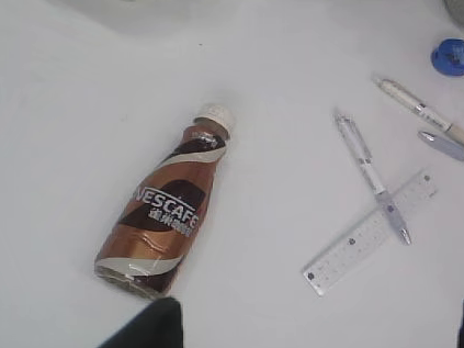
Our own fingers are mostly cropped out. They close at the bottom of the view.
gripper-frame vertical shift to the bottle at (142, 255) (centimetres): down 10.7
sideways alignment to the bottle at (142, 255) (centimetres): left 12.5
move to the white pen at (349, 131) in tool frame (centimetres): right 3.0, down 5.9 and forward 40.5
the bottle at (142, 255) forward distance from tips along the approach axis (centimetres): 24.1
